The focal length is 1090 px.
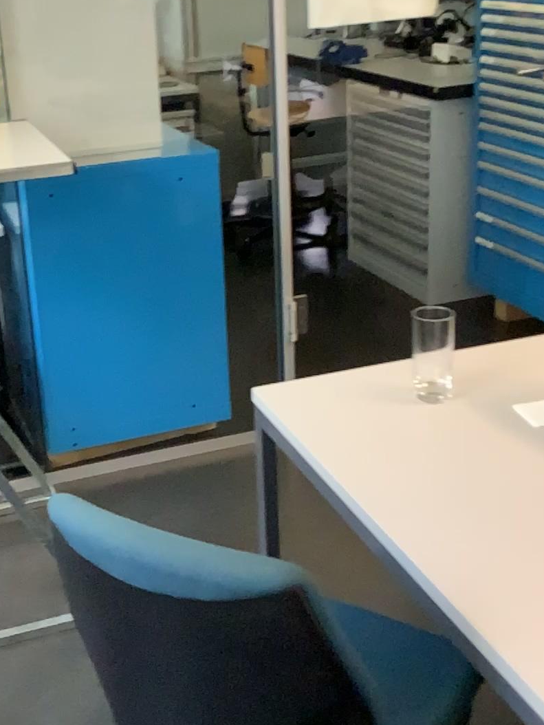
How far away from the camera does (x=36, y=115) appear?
2864 millimetres

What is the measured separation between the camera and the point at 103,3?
9.28 feet

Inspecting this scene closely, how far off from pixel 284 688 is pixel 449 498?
472 mm

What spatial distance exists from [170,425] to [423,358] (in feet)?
4.76

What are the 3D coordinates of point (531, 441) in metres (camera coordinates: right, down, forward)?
(0.42, 0.12, 1.81)

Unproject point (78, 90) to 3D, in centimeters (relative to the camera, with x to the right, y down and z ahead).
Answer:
(-53, -74, 288)

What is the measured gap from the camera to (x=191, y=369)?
3340mm

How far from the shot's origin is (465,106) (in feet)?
13.9

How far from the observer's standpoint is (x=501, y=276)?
4.23 meters

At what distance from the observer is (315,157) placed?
484 cm

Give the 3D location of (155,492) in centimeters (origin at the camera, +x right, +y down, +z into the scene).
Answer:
(-34, 37, 316)

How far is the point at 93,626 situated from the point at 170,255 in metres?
1.94

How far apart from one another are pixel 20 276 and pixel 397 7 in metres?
1.33

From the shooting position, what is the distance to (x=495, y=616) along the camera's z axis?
1390mm

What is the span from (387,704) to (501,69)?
9.27 feet

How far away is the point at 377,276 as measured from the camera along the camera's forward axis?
4.81 meters

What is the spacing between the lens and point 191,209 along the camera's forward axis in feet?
10.4
